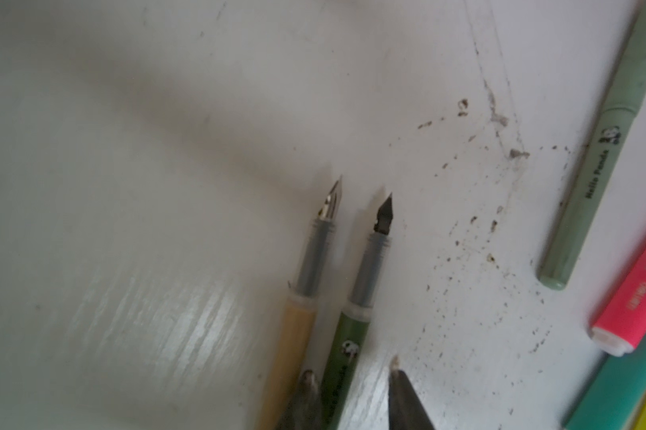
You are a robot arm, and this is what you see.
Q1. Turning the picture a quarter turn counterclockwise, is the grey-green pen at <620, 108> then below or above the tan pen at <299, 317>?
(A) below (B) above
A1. B

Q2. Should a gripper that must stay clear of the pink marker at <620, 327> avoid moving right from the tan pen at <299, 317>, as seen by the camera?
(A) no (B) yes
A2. B

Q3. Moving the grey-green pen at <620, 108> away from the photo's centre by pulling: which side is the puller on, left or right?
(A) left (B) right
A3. B

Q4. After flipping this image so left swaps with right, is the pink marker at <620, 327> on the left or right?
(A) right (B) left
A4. B

